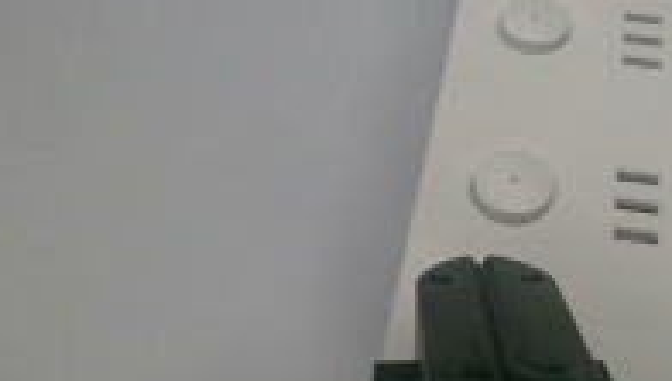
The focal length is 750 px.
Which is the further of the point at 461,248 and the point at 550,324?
the point at 461,248

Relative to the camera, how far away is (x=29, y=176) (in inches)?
7.26

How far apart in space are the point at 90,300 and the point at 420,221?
0.076m

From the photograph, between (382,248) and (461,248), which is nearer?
(461,248)

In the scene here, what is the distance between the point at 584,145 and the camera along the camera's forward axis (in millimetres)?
138

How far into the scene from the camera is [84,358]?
15.5 centimetres

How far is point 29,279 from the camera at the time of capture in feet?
0.548

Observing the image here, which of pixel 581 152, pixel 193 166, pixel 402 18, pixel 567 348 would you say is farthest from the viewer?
pixel 402 18

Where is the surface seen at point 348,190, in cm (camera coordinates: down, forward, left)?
(0.0, 17.6, -0.3)

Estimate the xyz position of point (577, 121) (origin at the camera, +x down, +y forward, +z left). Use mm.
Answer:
(-13, 142, -46)

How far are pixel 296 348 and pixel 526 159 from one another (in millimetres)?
60

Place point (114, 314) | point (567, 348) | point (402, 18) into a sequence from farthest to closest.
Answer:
point (402, 18), point (114, 314), point (567, 348)

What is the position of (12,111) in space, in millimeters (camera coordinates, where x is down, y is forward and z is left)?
(-19, 197, 81)

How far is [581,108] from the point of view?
0.144 metres

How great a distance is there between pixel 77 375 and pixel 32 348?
0.012 m

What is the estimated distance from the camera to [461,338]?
0.081 metres

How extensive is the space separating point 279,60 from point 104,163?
5.2cm

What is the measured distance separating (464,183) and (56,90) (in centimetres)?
11.8

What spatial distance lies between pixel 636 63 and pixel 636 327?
60 mm

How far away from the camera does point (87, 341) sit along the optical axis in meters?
0.157

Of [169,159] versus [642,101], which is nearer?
[642,101]

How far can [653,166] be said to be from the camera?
0.134 meters

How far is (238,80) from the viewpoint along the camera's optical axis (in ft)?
0.655
